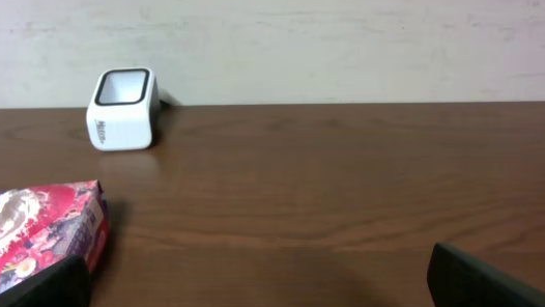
Q1. Taking depth into account, what's the distance between the spot at pixel [528, 33] and the spot at pixel [200, 163] in centimeters? No need to be exact. Say it as you would aloud.
A1. fifty-three centimetres

Q2. need distance the spot at pixel [220, 107] to the spot at pixel [479, 103]
I need it in centimeters. No need to be exact. Say it as you would aloud.
A2. forty-five centimetres

Q3. Give the 3D distance separating the spot at pixel [400, 14] and the spot at pixel [518, 147]. I need it in centimeters. No need to be exact. Say it as you would aloud.
A3. twenty-five centimetres

Q4. Distance from camera to the spot at pixel [220, 107] minus distance to the spot at pixel [518, 147]: what is it in centimeters? No need to be exact. Say it as you would aloud.
A4. thirteen centimetres

Q5. Which object lies further away from the lens, the spot at pixel [400, 14] or the spot at pixel [200, 163]?
A5. the spot at pixel [400, 14]

Q6. 42 centimetres: is the spot at pixel [359, 110] farther than that from the camera?
A6. yes

Q7. does the camera sit more than 90 centimetres from the spot at pixel [528, 33]
A7. no

